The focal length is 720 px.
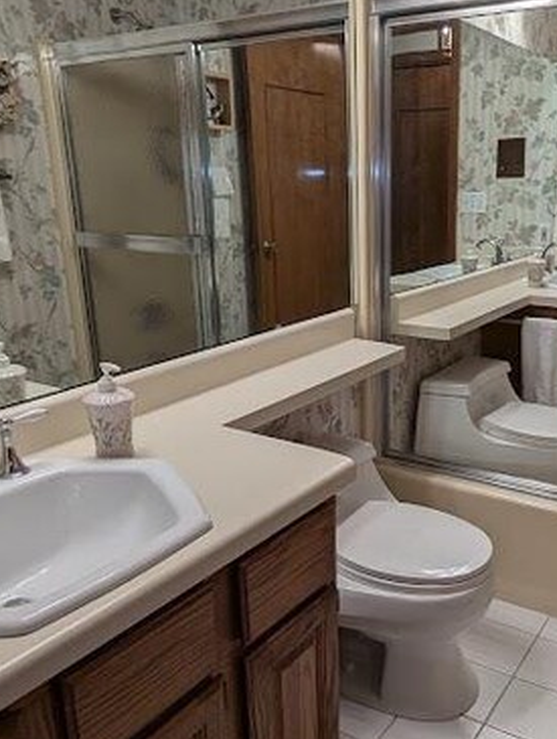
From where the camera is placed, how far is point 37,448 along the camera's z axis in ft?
4.79

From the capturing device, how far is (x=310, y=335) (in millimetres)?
2095

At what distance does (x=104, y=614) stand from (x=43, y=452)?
0.63m

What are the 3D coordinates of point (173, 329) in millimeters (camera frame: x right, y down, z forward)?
(-236, -94, 1771)

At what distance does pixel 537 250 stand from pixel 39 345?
6.76 ft

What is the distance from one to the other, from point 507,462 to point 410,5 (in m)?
1.43

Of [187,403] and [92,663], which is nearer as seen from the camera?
[92,663]

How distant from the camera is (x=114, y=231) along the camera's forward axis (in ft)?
5.37

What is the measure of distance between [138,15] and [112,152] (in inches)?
11.5

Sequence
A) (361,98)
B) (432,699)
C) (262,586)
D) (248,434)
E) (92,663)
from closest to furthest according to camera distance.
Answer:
(92,663), (262,586), (248,434), (432,699), (361,98)

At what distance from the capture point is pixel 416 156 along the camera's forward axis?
2.33m

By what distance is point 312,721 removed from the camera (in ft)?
4.36

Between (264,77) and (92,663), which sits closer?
(92,663)

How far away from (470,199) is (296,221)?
3.01 feet

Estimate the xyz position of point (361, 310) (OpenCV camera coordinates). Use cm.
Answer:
(27, -18, 225)

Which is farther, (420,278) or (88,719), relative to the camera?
(420,278)

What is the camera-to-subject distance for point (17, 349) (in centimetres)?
144

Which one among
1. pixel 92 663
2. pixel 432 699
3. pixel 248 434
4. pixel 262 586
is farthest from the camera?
pixel 432 699

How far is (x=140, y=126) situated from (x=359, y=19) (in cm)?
81

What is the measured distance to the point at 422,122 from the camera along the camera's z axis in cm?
233

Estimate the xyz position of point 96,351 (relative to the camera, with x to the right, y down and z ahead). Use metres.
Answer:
(-0.37, -0.04, 1.59)

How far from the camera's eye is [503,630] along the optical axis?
6.71 ft

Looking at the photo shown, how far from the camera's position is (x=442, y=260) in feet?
8.16
